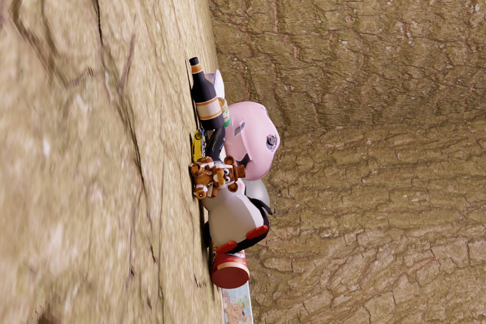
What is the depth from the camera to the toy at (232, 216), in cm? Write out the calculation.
Edges: (240, 179), (240, 250)
Real span across the line of sight ≈ 16.1 cm
Span in pixels = 250 − 179 = 71 px
Focal length ≈ 410 px
Distance from the camera = focal length × real span / span in pixels = 410 × 16.1 / 71 = 93.0 cm
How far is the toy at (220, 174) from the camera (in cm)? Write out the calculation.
Edges: (190, 171), (245, 171)
Real span across the line of sight ≈ 11.3 cm
Span in pixels = 245 − 190 = 55 px
Distance from the camera = focal length × real span / span in pixels = 410 × 11.3 / 55 = 84.2 cm
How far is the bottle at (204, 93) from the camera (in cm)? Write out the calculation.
Edges: (193, 57), (215, 129)
Real span across the line of sight ≈ 18.9 cm
Span in pixels = √((215 − 193)² + (129 − 57)²) = 75 px
Distance from the camera = focal length × real span / span in pixels = 410 × 18.9 / 75 = 103.3 cm
